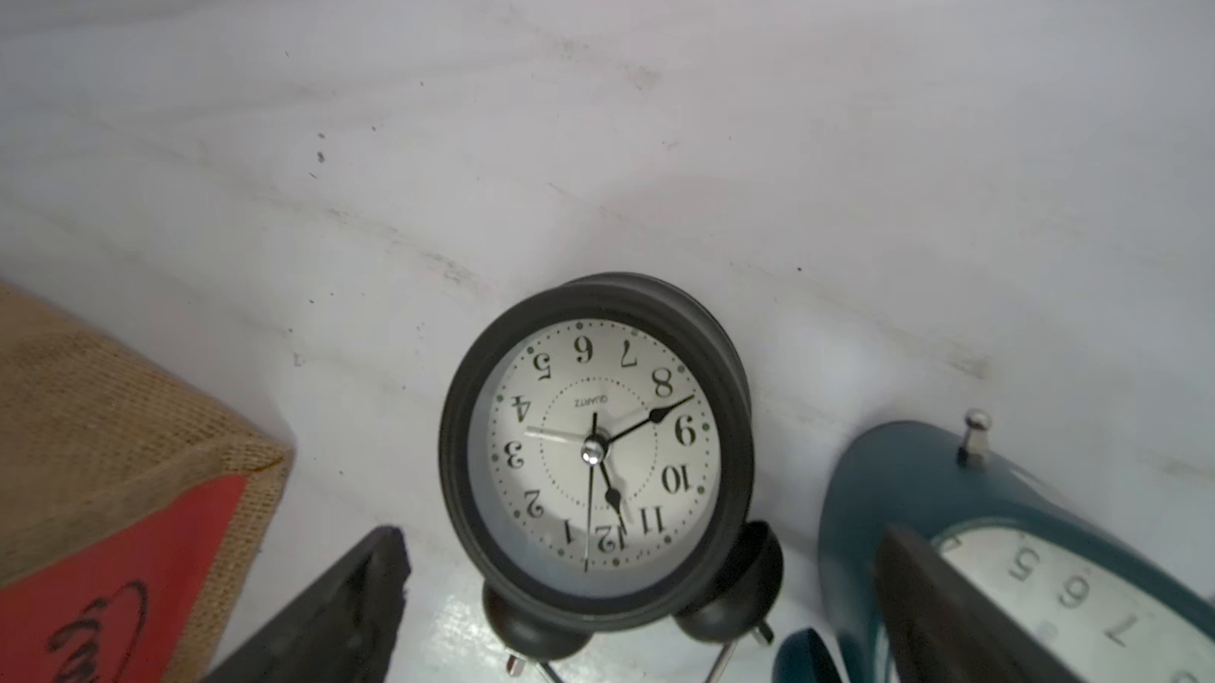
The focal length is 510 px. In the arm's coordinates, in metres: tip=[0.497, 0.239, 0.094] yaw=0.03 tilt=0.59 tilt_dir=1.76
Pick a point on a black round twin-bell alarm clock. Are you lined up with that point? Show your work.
Black round twin-bell alarm clock: at (596, 459)
Where the gripper would land: (654, 507)
Offset right in the image ≈ -0.015 m
Offset up in the image ≈ 0.010 m
Image right, in the arm's axes = (cos(yaw), sin(yaw)) = (cos(0.03), sin(0.03)) = (1.000, 0.030)
Image up, in the arm's axes = (-sin(yaw), cos(yaw)) = (-0.030, 1.000)
Move = offset right × image right + offset up × image up = -0.015 × (1.000, 0.030) + 0.010 × (-0.030, 1.000) = (-0.015, 0.010) m
New position = tip + move = (0.497, 0.239) + (-0.015, 0.010) = (0.482, 0.249) m
Length of the move = √((-0.015)² + 0.010²) = 0.018 m
Lined up (within 0.02 m)? 0.018 < 0.02, so yes
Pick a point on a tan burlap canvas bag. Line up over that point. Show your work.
Tan burlap canvas bag: at (86, 535)
Where the gripper would land: (654, 507)
Offset right in the image ≈ -0.149 m
Offset up in the image ≈ -0.011 m
Image right, in the arm's axes = (cos(yaw), sin(yaw)) = (cos(0.03), sin(0.03)) = (1.000, 0.030)
Image up, in the arm's axes = (-sin(yaw), cos(yaw)) = (-0.030, 1.000)
Move = offset right × image right + offset up × image up = -0.149 × (1.000, 0.030) + (-0.011) × (-0.030, 1.000) = (-0.149, -0.015) m
New position = tip + move = (0.497, 0.239) + (-0.149, -0.015) = (0.348, 0.224) m
Length of the move = √((-0.149)² + (-0.015)²) = 0.150 m
Already lined up (within 0.02 m)? 0.150 ≥ 0.02, so no
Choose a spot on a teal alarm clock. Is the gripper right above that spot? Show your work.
Teal alarm clock: at (1090, 592)
Where the gripper would land: (654, 507)
Offset right in the image ≈ 0.095 m
Offset up in the image ≈ -0.011 m
Image right, in the arm's axes = (cos(yaw), sin(yaw)) = (cos(0.03), sin(0.03)) = (1.000, 0.030)
Image up, in the arm's axes = (-sin(yaw), cos(yaw)) = (-0.030, 1.000)
Move = offset right × image right + offset up × image up = 0.095 × (1.000, 0.030) + (-0.011) × (-0.030, 1.000) = (0.095, -0.008) m
New position = tip + move = (0.497, 0.239) + (0.095, -0.008) = (0.592, 0.231) m
Length of the move = √(0.095² + (-0.008)²) = 0.095 m
Lined up (within 0.02 m)? 0.095 ≥ 0.02, so no
